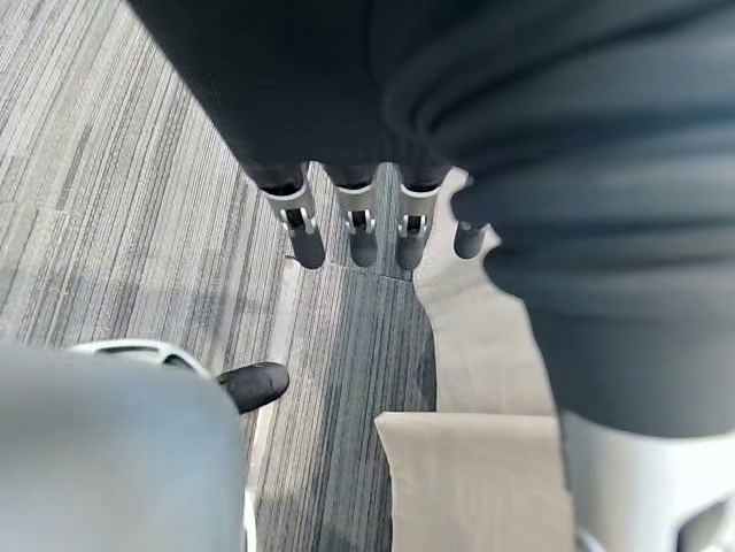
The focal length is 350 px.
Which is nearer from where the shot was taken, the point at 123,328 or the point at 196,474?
the point at 196,474

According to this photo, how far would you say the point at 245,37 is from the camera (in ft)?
0.19

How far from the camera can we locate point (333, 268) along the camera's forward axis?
591 millimetres

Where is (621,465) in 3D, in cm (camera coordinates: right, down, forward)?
(4.4, 3.2, 6.3)

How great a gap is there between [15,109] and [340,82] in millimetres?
714

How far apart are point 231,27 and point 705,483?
0.11 m

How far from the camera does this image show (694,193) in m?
0.05

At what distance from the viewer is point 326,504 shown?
1.730 ft

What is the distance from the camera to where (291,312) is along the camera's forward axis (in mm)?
556

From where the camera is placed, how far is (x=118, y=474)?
0.13 metres

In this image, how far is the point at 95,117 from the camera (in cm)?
53.0

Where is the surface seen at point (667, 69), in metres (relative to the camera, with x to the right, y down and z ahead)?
(0.037, -0.028, 0.044)

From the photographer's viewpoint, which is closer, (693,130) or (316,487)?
(693,130)

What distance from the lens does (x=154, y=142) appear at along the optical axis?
21.51 inches

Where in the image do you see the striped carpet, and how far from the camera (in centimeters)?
[139,207], 51.8 centimeters

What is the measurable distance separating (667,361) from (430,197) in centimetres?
10.3

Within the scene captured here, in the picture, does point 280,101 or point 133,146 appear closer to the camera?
point 280,101

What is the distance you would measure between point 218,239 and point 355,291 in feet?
0.76
